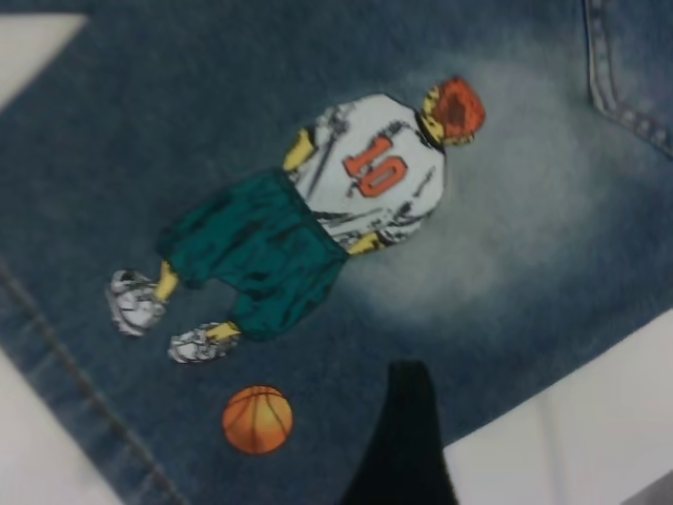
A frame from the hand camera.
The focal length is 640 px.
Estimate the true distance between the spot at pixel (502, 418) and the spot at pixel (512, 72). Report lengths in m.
They're about 0.138 metres apart.
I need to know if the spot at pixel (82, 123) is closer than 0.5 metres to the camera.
Yes
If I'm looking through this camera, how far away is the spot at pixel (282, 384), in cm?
Approximately 25.2 centimetres.
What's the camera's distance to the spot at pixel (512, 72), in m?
The spot at pixel (512, 72) sits about 0.256 metres away.
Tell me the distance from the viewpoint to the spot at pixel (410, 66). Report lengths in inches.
I'd say 10.0 inches.
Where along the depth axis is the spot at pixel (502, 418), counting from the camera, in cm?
26.2 centimetres.
